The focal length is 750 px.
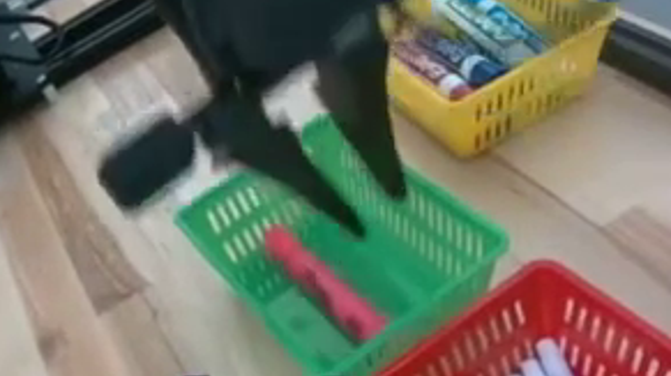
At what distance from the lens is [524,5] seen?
1.717 feet

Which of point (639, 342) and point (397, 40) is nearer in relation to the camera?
point (639, 342)

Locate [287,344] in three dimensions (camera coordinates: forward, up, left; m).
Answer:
(0.344, -0.073, 0.023)

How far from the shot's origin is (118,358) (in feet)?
1.41

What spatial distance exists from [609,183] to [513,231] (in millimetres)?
60

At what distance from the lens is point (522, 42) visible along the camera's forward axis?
508 millimetres

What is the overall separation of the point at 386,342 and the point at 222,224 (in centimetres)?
14.6

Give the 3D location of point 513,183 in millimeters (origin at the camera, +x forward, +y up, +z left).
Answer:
(463, 1, -100)

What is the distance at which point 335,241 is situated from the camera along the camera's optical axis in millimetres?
459

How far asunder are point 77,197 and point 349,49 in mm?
310

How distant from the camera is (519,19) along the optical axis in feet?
1.72

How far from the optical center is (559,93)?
19.02 inches

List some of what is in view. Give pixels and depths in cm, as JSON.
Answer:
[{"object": "yellow basket", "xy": [496, 44], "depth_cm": 50.9}]

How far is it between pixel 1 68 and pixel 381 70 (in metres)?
0.45

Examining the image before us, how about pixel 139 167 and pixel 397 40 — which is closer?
pixel 139 167

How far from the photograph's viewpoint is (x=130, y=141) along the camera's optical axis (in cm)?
29.7

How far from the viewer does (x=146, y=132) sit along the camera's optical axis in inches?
11.77

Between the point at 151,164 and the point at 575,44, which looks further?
the point at 575,44
